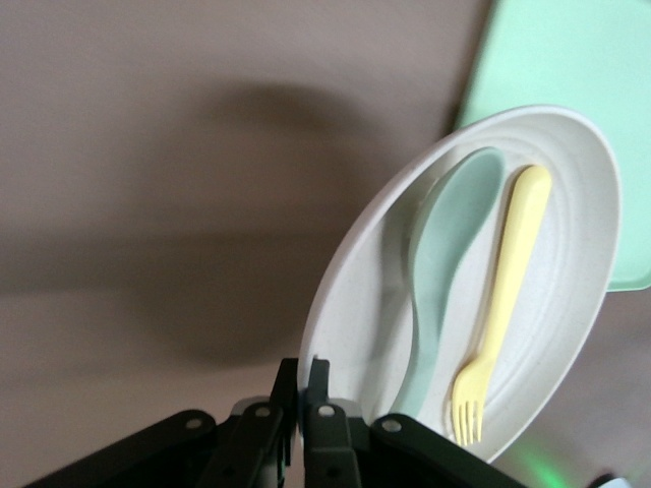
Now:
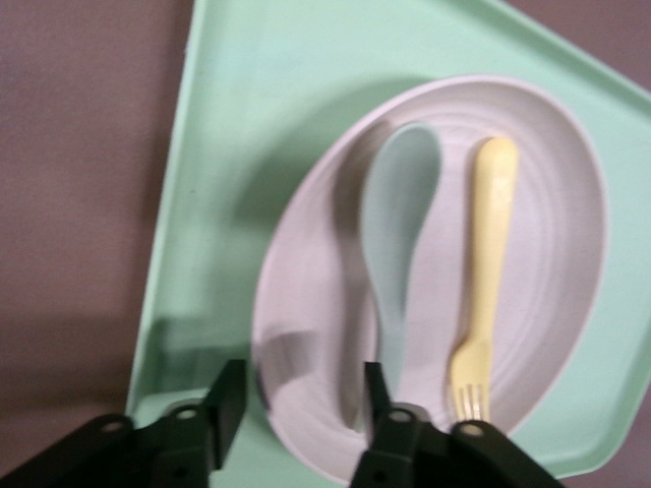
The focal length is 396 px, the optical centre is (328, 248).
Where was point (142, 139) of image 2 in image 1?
[462, 84]
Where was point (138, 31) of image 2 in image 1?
[470, 28]
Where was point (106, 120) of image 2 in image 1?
[451, 75]
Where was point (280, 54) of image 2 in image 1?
[527, 31]
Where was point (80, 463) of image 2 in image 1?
on the gripper
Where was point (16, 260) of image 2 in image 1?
[409, 147]
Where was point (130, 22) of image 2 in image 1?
[468, 25]
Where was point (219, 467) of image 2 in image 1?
on the gripper
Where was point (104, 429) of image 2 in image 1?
on the gripper
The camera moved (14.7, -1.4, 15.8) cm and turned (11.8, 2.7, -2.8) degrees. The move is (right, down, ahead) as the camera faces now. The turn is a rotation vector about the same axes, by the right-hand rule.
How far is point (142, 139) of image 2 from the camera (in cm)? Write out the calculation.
Match in image 1: (462, 84)
Lens distortion: small
Without the rotation = (462, 84) rotated by (-11.8, -2.7, 2.8) degrees = (440, 180)
Parallax in x = 440 - 142 = 298 px
Pixels from centre = 440 - 328 = 112 px
Depth = (focal length * move right - pixels from centre * move ahead) / parallax = (396 * 14.7 - 112 * 15.8) / 298 = (5821.2 - 1769.6) / 298 = 4051.6 / 298 = 13.6 cm
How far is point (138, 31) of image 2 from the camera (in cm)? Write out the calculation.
Match in image 1: (470, 28)
Lens distortion: small
Without the rotation = (470, 28) rotated by (-11.8, -2.7, 2.8) degrees = (446, 133)
Parallax in x = 446 - 138 = 308 px
Pixels from centre = 446 - 328 = 118 px
Depth = (focal length * move right - pixels from centre * move ahead) / parallax = (396 * 14.7 - 118 * 15.8) / 308 = (5821.2 - 1864.4) / 308 = 3956.8 / 308 = 12.8 cm
